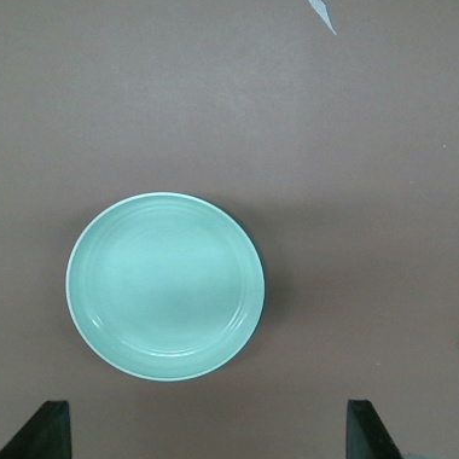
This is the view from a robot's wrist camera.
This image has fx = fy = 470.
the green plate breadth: 7.8 in.
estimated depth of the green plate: 19.3 in.
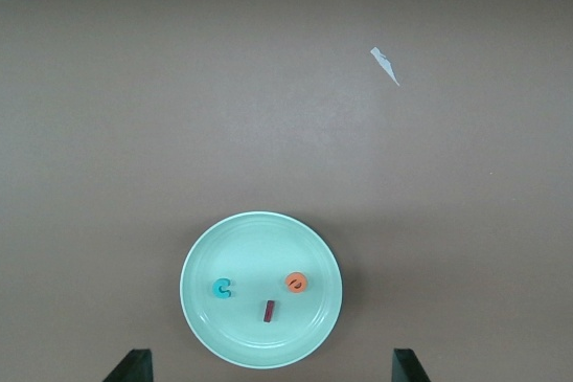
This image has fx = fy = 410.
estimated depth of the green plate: 20.0 in.
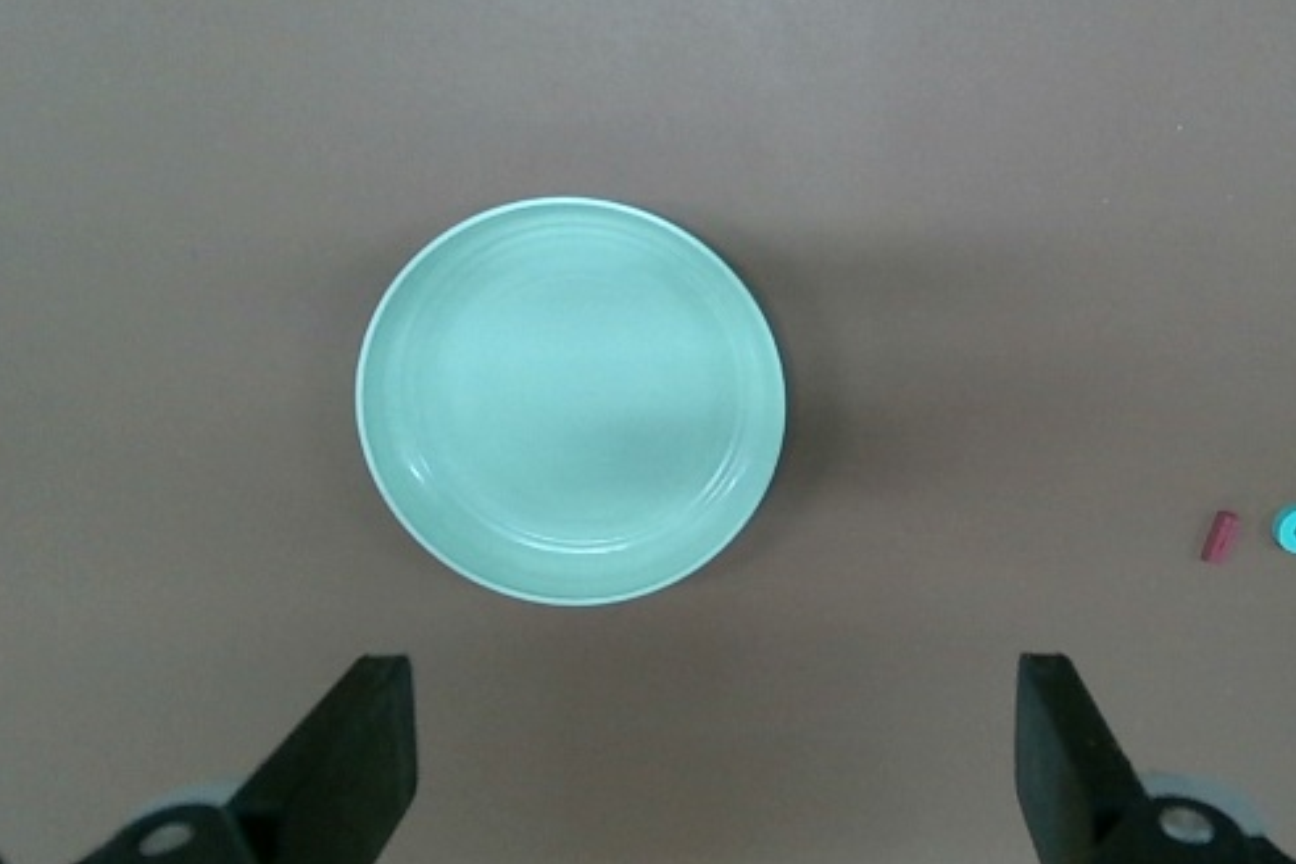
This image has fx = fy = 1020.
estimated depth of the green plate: 19.4 in.
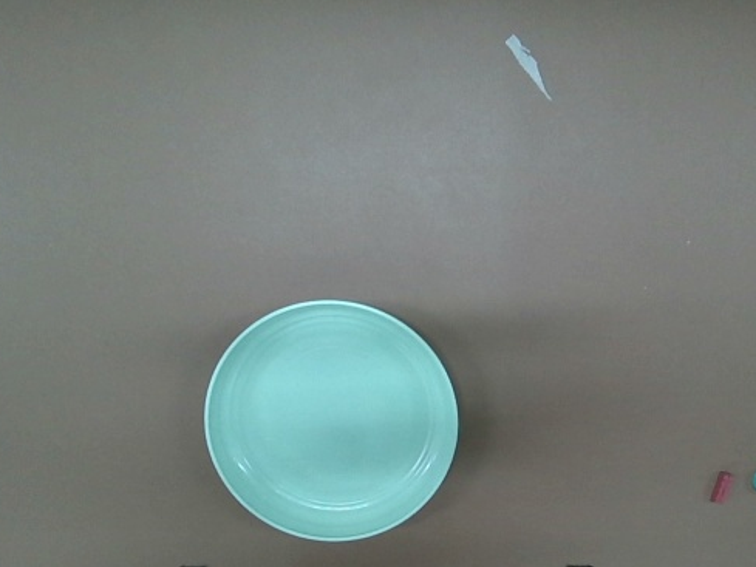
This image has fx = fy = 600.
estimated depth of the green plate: 19.2 in.
